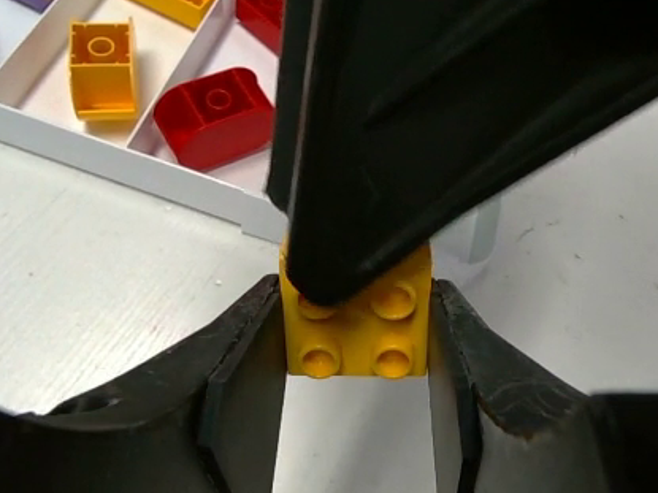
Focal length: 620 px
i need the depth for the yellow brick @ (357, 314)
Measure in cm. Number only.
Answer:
13
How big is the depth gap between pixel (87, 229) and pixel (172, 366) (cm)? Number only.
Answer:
25
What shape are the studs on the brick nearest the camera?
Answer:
The studs are round, like short cylinders.
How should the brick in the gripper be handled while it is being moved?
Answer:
Keep a firm, even grip on its two opposite sides so that it doesn't slip or twist.
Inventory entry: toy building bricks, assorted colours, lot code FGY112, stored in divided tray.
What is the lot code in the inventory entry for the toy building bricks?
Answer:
Lot code FGY112
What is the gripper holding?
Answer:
It is holding a yellow toy brick between its two black fingers.
